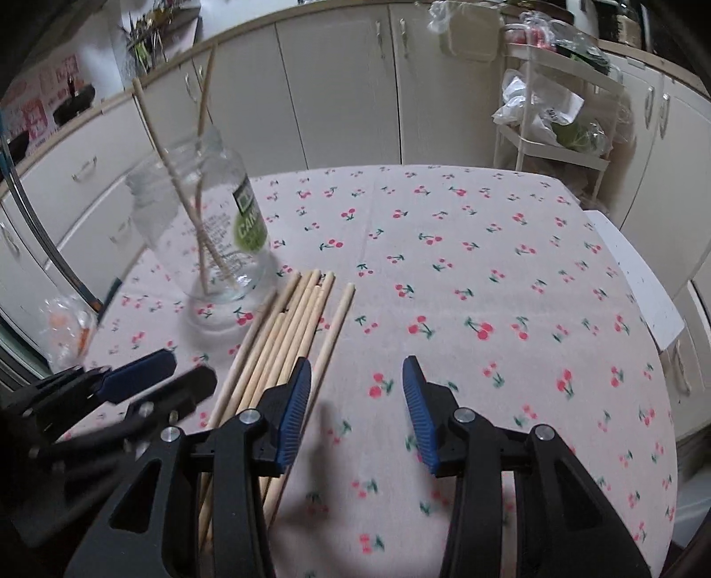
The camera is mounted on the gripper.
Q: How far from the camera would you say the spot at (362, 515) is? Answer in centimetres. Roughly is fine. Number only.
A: 10
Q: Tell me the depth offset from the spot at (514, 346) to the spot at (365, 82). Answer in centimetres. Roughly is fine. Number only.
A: 56
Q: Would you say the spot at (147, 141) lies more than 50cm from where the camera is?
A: Yes
